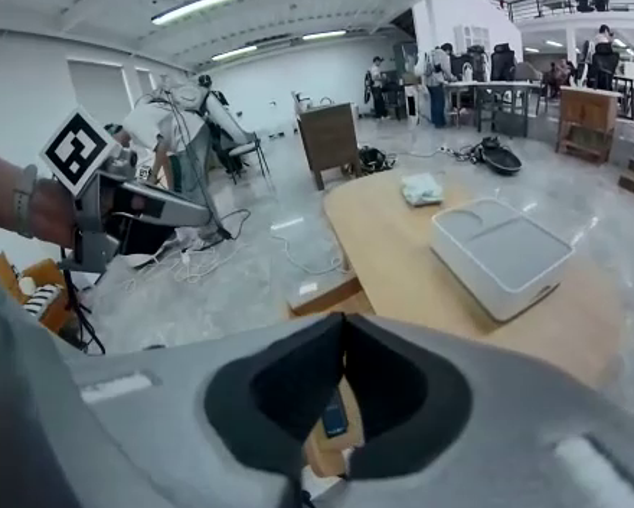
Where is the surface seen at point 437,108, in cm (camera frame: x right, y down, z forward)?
(212.6, -249.9, 293.8)

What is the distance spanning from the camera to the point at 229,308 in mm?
1191

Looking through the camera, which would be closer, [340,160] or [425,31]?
[340,160]

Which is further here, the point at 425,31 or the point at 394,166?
the point at 425,31

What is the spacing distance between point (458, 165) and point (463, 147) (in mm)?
607

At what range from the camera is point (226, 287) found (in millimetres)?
1323

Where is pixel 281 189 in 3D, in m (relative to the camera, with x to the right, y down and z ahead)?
(-0.412, -0.718, 2.399)

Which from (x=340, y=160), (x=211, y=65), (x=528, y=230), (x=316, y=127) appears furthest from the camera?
(x=211, y=65)

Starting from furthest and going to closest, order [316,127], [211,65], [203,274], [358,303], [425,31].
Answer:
[211,65]
[425,31]
[316,127]
[203,274]
[358,303]

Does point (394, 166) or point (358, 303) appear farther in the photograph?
point (394, 166)

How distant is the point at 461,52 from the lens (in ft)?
8.063

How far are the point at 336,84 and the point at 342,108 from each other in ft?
12.039

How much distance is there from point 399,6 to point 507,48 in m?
2.465

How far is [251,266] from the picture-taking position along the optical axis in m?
1.434

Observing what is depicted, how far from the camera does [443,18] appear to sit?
233.5 cm

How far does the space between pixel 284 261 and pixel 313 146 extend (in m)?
1.112

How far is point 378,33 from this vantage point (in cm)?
337.5

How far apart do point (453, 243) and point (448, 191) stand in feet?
1.299

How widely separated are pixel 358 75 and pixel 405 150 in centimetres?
320.1

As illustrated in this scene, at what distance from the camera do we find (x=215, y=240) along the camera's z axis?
176.7 cm

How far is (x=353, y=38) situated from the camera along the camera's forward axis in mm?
3457

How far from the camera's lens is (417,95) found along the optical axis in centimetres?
339.6

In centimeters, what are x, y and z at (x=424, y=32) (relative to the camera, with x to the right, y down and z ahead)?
(211.6, -437.3, 264.1)
